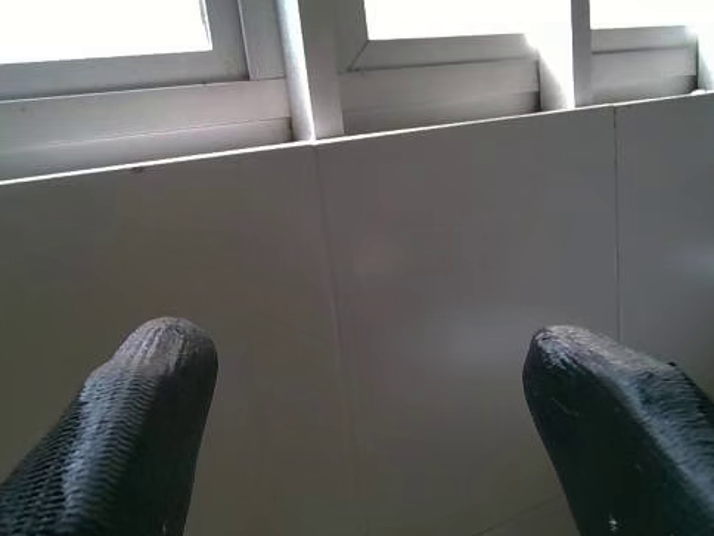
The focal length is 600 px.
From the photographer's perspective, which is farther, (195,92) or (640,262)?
(640,262)

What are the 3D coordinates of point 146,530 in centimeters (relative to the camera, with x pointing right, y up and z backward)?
(-2.4, -3.0, -6.8)

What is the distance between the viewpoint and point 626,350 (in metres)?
0.086

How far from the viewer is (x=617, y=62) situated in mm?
469

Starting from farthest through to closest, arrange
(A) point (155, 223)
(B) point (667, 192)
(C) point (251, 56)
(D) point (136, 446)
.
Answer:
(B) point (667, 192) → (C) point (251, 56) → (A) point (155, 223) → (D) point (136, 446)

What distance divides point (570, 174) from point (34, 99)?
0.944 feet

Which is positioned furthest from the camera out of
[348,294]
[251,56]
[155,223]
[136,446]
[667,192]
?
[667,192]

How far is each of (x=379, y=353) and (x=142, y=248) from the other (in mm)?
126

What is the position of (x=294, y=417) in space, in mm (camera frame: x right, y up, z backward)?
(-30, -71, -285)

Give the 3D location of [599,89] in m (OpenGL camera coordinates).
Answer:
(0.184, 0.135, -0.465)

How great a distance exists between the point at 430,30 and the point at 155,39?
180mm

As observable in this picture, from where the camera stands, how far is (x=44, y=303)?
0.228 metres

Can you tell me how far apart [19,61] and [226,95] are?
0.340 ft

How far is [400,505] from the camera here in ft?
1.059

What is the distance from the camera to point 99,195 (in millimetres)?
233

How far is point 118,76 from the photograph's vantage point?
314 mm

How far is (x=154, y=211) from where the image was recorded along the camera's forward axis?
24.3 centimetres

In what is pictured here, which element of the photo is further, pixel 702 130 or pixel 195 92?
pixel 702 130

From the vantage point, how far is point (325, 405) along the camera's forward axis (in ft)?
0.958

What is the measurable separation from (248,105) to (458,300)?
0.160 m

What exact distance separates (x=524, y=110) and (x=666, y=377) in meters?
0.388

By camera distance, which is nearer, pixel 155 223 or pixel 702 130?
pixel 155 223

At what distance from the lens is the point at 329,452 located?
0.297 meters
